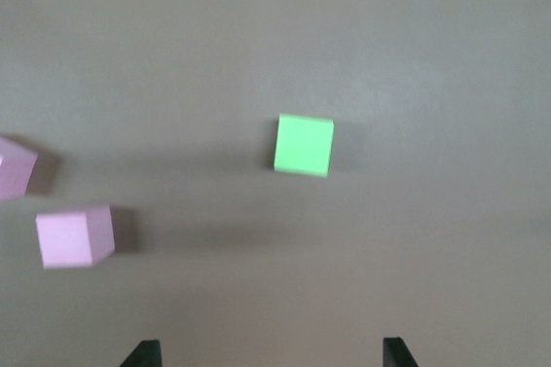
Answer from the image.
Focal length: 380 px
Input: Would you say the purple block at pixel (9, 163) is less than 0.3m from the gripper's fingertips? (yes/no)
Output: no
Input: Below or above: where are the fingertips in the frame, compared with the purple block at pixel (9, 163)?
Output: below
